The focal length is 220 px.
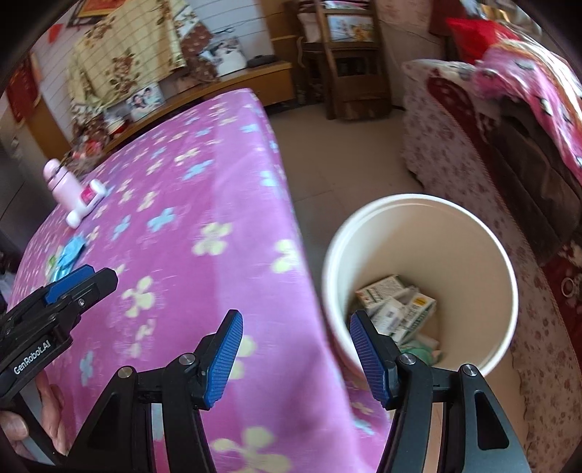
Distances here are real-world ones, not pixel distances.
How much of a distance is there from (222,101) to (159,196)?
1.336 feet

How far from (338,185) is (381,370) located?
860 millimetres

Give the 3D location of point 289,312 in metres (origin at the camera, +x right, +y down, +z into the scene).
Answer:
(-0.003, 0.036, 0.148)

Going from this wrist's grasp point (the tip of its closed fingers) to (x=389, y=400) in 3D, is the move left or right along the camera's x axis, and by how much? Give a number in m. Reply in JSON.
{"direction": "right", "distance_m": 0.031}

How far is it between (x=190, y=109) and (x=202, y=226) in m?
0.594

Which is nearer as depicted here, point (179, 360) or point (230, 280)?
point (179, 360)

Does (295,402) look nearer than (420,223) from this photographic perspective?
Yes

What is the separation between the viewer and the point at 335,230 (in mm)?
736

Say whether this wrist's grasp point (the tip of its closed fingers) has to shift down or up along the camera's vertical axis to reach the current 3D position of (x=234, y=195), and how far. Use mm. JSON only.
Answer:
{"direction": "up", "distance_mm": 103}

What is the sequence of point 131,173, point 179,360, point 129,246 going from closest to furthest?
1. point 179,360
2. point 129,246
3. point 131,173

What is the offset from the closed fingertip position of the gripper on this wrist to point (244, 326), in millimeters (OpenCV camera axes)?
(-35, 10, 18)

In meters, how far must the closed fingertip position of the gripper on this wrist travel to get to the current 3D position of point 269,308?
0.028

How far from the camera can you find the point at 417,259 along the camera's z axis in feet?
1.239

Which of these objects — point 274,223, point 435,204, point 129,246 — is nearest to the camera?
point 274,223

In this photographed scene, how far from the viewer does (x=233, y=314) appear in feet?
0.365

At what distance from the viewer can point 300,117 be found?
1.272m

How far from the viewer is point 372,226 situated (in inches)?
12.11

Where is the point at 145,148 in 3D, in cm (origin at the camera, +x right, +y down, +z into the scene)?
(-37.4, -27.8, 42.6)

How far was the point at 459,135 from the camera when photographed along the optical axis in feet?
1.305

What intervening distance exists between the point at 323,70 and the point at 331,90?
134 millimetres

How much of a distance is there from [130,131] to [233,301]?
152.3cm

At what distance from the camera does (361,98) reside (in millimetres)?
997

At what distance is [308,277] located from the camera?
0.563 ft

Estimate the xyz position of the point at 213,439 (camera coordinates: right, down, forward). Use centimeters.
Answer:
(-5.3, 12.0, 10.6)

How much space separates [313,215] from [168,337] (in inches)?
27.30

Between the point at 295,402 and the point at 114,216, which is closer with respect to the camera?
the point at 295,402

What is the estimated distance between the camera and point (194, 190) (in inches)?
9.80
